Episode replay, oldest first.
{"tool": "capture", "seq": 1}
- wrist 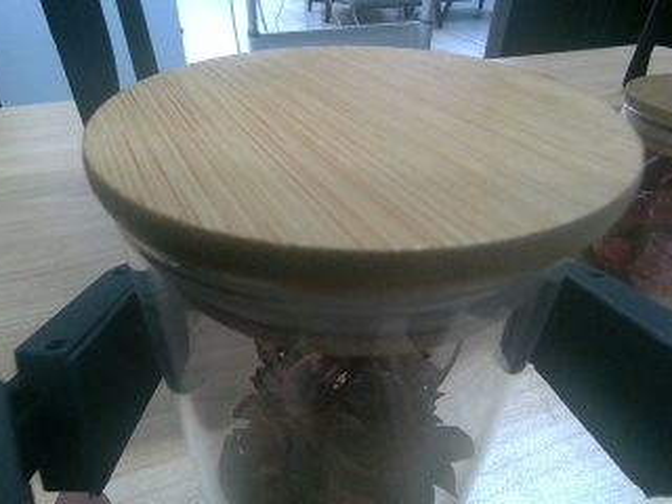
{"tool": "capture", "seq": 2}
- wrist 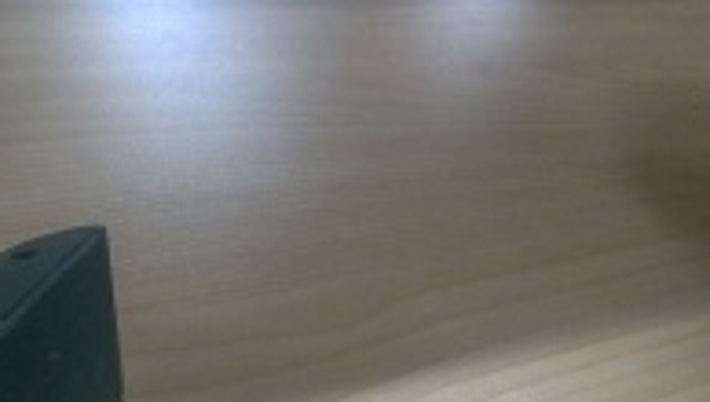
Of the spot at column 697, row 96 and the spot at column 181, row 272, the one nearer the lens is the spot at column 181, row 272.
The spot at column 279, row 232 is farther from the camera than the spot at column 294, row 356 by three centimetres.
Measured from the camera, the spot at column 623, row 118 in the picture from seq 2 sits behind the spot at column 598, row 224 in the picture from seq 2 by four centimetres.
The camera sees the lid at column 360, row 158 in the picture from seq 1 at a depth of six centimetres.
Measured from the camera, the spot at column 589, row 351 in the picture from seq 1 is eight centimetres away.
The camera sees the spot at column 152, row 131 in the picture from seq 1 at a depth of six centimetres.
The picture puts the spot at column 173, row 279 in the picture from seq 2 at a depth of sixteen centimetres.
